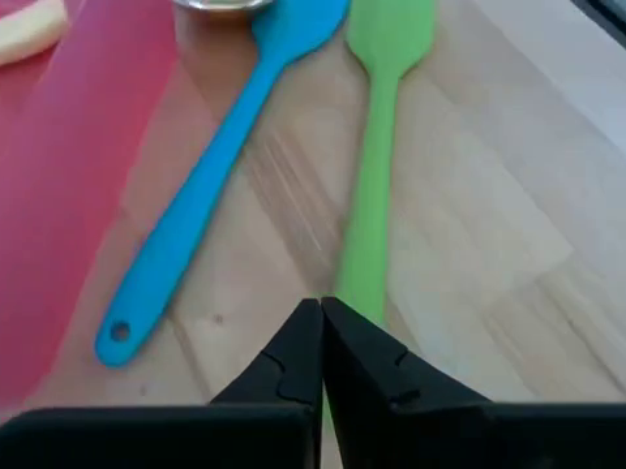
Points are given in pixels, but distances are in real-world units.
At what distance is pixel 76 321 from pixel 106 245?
27 mm

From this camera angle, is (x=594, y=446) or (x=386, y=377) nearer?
(x=594, y=446)

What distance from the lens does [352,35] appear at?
179mm

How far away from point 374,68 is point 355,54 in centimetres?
1.1

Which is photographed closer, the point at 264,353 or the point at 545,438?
the point at 545,438

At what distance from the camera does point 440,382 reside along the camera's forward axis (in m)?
0.065

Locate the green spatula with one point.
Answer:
(373,170)

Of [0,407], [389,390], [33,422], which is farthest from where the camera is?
[0,407]

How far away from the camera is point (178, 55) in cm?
17.6

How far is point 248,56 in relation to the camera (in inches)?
6.92

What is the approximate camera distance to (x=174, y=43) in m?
0.177

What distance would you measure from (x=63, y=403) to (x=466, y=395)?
115 millimetres

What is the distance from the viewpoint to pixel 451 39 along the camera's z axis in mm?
184

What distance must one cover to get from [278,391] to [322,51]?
15.4 cm

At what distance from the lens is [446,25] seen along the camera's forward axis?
0.615 ft

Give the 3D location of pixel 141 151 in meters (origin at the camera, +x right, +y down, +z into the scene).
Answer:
(-0.066, -0.032, 0.157)

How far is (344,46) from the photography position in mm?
180

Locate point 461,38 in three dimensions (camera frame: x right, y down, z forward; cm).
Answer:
(6.2, -8.3, 18.4)
